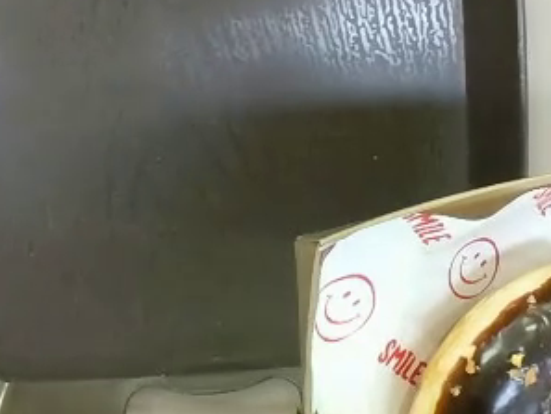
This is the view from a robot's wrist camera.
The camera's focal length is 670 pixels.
depth of point x=483, y=4
(Unit: centimeters) Number only.

25.7

What distance is there between point x=217, y=390 and point x=336, y=82 (centimeters)? Number only.

15.4

Is the box at x=358, y=301 at less than 32 centimetres from the camera? Write 1 for yes and 0 for no.

1

How far does point x=336, y=82 lie from the point of view of this shot (centimeters)? Number only.

27.6

Work out how far point x=388, y=64 is from the camera's viewpoint. (Unit: centimeters) Number only.

27.3

Work out how far point x=275, y=82 is from the box at x=358, y=301. (Unit: centimeters) Number only.

14.8

